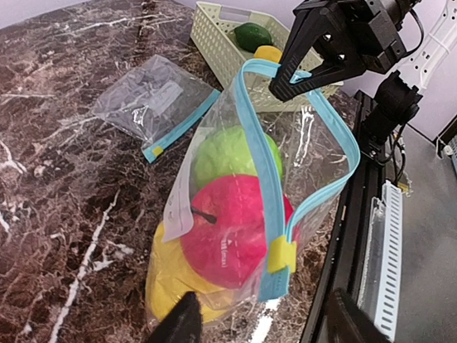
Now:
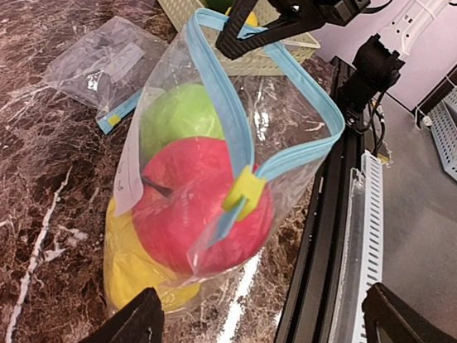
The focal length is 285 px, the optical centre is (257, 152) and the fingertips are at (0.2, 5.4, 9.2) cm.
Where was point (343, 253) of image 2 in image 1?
[363, 274]
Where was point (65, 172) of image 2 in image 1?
[113, 195]
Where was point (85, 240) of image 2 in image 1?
[131, 254]
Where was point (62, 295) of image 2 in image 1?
[108, 300]
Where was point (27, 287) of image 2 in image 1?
[76, 291]
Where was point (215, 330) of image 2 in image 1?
[244, 338]
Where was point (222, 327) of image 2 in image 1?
[250, 336]
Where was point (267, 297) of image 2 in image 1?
[292, 311]
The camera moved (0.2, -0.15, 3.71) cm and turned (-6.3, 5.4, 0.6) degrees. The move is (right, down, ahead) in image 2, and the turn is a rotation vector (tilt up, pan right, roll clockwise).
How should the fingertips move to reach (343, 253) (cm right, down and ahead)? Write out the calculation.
Match in image 1: (363, 274)
Lens distortion: too large to triangulate
Depth ≈ 31.3 cm
Right of the camera ≈ 10.2 cm
Down from the camera ≈ 11.9 cm
Offset = (right, down, depth) − fingertips = (10.2, 11.9, 31.3) − (0.2, 5.4, 9.2) = (10.0, 6.5, 22.1) cm
Between the fingers? no
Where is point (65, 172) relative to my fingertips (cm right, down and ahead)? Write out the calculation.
Match in image 1: (113, 195)
Lens distortion: too large to triangulate
Depth ≈ 22.4 cm
Right of the camera ≈ -18.0 cm
Down from the camera ≈ 1.9 cm
Offset = (right, down, depth) − fingertips = (-18.0, 1.9, 22.4) − (0.2, 5.4, 9.2) = (-18.2, -3.5, 13.2) cm
Between the fingers? no
